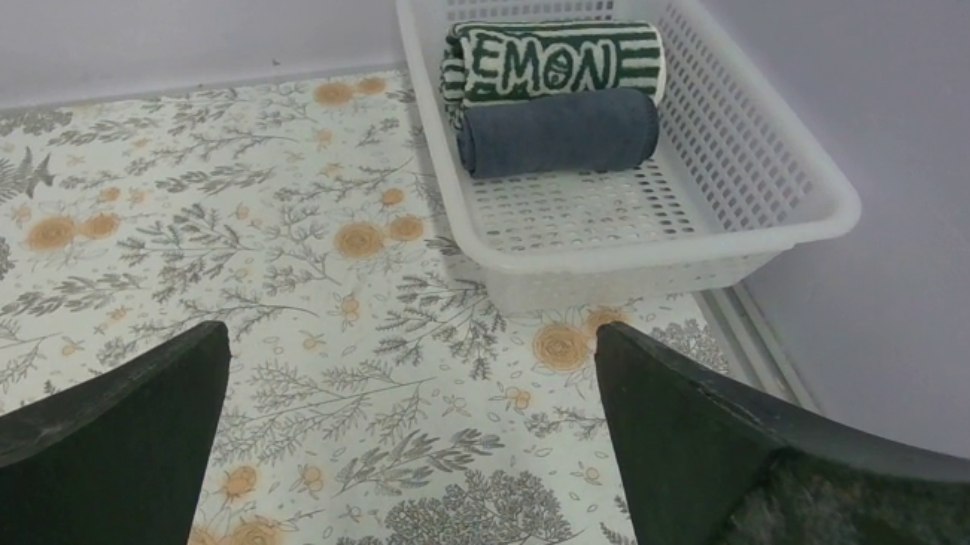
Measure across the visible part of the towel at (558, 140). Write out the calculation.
True size: about 6.1 cm
Endpoints: (556, 96), (560, 170)
Size in pixels = sqrt((560 - 556)^2 + (170 - 96)^2) = 74 px
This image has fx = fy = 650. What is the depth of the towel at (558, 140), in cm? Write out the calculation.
Distance from the camera = focal length * true size / size in pixels = 650 * 6.1 / 74 = 53.6 cm
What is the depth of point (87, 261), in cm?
52.2
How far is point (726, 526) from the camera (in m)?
0.09
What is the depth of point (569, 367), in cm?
44.9
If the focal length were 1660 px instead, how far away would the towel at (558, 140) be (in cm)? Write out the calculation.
Distance from the camera = focal length * true size / size in pixels = 1660 * 6.1 / 74 = 136.8 cm
